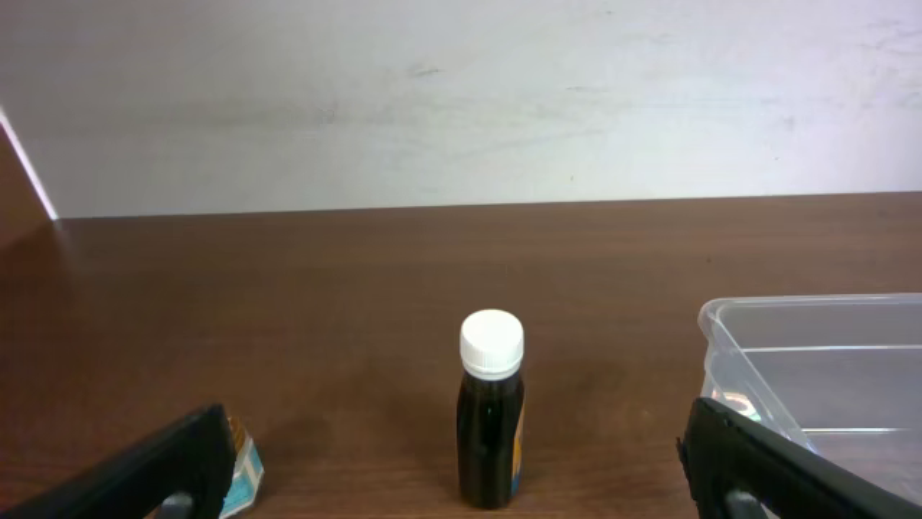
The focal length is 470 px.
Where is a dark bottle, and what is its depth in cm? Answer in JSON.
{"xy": [491, 398], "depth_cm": 22.0}
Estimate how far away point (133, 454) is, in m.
0.07
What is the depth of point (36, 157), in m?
0.59
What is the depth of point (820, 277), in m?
0.45
